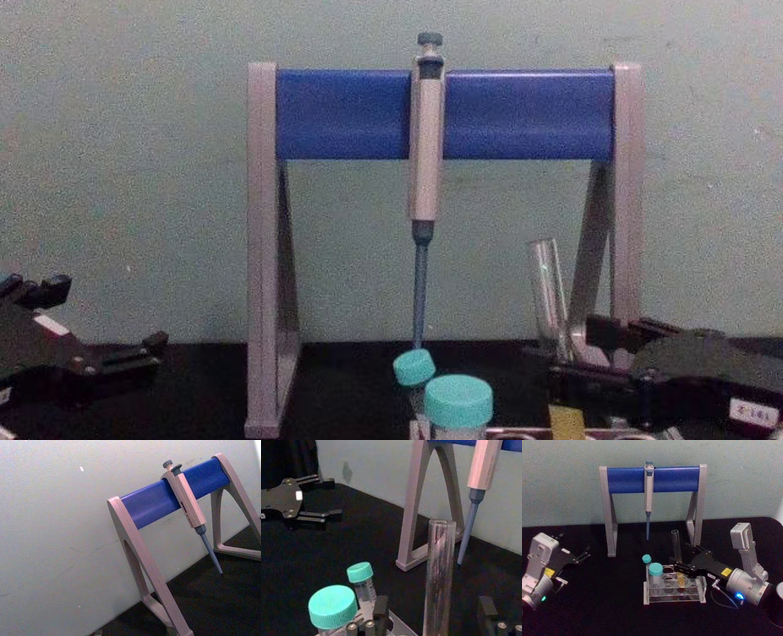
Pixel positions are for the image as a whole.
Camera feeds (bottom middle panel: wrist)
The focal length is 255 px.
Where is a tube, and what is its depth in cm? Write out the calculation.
Position in the image: (438, 569)
Edges: (426, 587), (451, 589)
Span in pixels = sqrt((451 - 426)^2 + (589 - 587)^2) = 25 px
Actual span ≈ 1.7 cm
Depth = focal length * actual span / span in pixels = 255 * 1.7 / 25 = 17.3 cm
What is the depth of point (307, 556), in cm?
47.1
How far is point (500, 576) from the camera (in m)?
0.402
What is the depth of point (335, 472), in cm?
89.5
